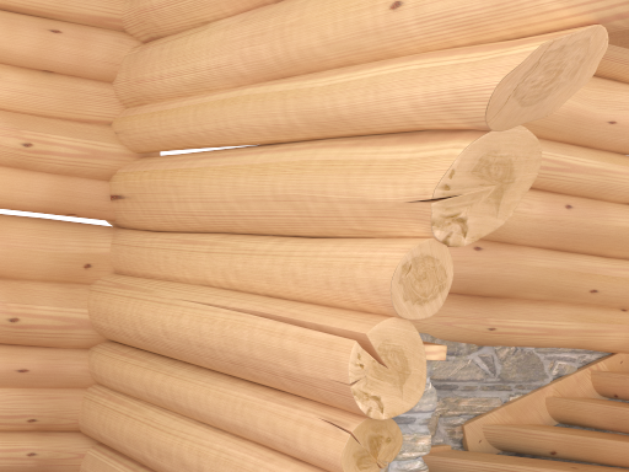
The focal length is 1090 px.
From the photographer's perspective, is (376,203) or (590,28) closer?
(590,28)

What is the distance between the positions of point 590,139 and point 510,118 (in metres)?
2.98

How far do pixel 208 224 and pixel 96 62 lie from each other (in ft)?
5.37

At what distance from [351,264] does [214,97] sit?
5.66 feet

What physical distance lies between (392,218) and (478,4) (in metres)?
0.99

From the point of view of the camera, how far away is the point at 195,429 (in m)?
6.07

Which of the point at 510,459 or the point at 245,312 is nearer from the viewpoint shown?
the point at 245,312

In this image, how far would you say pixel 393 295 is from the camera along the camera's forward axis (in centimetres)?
475

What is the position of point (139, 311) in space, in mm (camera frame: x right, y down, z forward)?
(-1055, 454, 6501)

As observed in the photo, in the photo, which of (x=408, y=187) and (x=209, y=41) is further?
(x=209, y=41)

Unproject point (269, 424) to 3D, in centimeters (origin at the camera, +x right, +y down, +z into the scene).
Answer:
(-22, 93, 531)

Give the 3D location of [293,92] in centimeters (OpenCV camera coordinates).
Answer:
(-11, -71, 548)

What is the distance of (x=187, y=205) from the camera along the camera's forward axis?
21.1ft

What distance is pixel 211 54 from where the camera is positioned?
619 cm

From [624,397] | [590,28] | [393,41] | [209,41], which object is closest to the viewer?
[590,28]

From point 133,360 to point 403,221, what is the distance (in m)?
2.66

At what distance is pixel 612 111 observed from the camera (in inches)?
283

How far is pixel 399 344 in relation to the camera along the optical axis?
192 inches

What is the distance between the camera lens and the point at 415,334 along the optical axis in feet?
16.1

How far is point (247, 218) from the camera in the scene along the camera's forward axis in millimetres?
5890

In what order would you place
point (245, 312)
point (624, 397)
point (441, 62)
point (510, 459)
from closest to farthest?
point (441, 62), point (245, 312), point (510, 459), point (624, 397)

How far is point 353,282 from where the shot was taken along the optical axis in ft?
16.3

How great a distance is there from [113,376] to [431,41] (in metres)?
3.36
